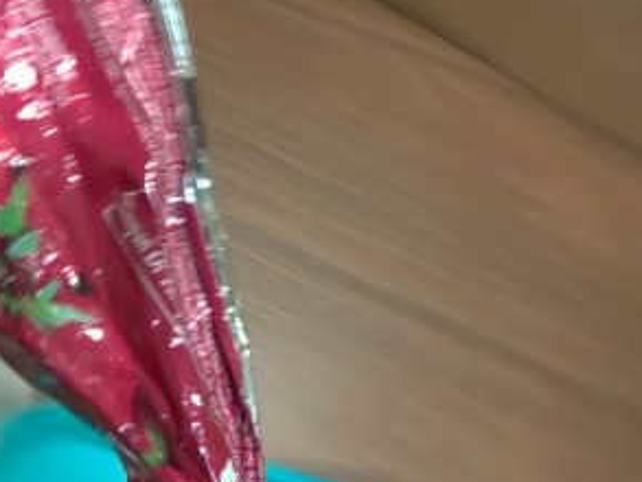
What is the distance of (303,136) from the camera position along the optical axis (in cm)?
39.0

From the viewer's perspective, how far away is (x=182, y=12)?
0.38m

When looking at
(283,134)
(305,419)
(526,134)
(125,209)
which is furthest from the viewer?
(526,134)

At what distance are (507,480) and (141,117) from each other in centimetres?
35.0

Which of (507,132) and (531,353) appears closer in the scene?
(531,353)

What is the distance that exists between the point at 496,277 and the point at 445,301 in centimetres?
3.8

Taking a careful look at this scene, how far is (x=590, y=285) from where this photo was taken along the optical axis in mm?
445

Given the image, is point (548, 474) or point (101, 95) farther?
point (548, 474)

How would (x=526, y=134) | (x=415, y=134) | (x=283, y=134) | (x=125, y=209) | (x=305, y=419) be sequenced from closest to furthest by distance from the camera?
1. (x=125, y=209)
2. (x=305, y=419)
3. (x=283, y=134)
4. (x=415, y=134)
5. (x=526, y=134)

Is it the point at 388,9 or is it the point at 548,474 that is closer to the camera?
the point at 548,474

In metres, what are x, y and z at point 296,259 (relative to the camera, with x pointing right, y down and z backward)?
(-0.013, 0.010, -0.368)

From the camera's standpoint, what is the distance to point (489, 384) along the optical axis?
0.40m

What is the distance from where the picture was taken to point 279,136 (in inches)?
15.11

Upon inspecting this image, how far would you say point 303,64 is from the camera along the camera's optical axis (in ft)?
1.32

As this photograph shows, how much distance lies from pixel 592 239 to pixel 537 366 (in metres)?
0.09

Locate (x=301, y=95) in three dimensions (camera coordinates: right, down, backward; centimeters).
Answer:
(-1.2, -7.9, -39.7)

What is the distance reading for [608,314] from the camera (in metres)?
0.44

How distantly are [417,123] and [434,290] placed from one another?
98 mm

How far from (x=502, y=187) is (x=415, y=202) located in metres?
0.06

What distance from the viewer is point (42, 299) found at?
0.276 feet

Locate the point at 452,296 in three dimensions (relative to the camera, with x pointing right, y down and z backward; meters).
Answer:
(0.071, 0.031, -0.401)

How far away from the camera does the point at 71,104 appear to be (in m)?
0.09

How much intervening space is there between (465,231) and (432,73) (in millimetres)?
97
